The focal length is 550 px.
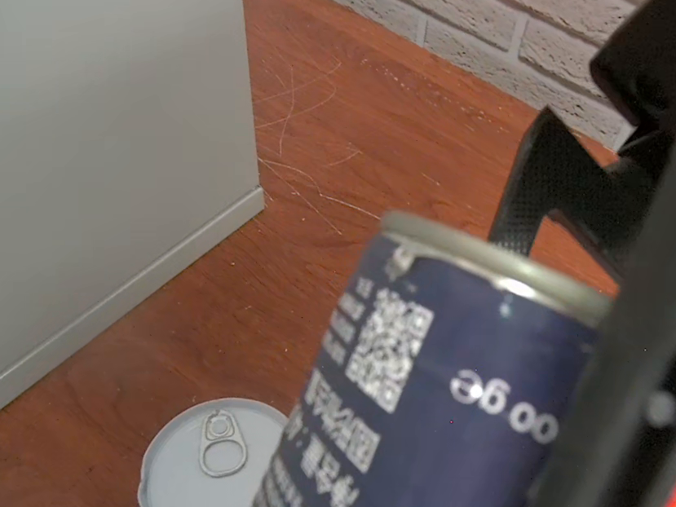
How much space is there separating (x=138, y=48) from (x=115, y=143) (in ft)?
0.154

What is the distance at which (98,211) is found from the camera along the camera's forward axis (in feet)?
1.121

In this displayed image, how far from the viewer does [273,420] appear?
275 millimetres

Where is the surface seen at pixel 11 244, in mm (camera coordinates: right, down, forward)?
(-158, 0, 309)

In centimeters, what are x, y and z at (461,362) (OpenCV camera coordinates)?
(1.4, 1.1, 5.8)

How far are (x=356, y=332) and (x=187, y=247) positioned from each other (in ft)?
1.158

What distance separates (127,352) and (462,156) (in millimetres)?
326

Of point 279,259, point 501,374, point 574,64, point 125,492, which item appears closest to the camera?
point 501,374

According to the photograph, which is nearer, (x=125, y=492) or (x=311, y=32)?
(x=125, y=492)

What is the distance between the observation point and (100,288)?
36.6cm

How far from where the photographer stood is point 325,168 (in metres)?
0.502

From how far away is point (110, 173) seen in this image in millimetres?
338

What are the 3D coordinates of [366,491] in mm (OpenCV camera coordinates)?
(3, 26, 62)

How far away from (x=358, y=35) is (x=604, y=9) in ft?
0.840

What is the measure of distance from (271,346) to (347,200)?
0.491 feet

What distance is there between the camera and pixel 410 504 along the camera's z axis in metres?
0.058

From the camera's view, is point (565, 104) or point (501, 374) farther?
point (565, 104)

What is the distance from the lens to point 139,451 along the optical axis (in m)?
0.326

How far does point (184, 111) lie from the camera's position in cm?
36.1

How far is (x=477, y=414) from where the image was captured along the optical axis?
0.185 feet

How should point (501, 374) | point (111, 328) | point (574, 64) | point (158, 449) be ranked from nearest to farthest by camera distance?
1. point (501, 374)
2. point (158, 449)
3. point (111, 328)
4. point (574, 64)

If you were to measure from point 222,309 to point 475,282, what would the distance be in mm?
351

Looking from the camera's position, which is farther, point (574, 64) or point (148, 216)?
point (574, 64)
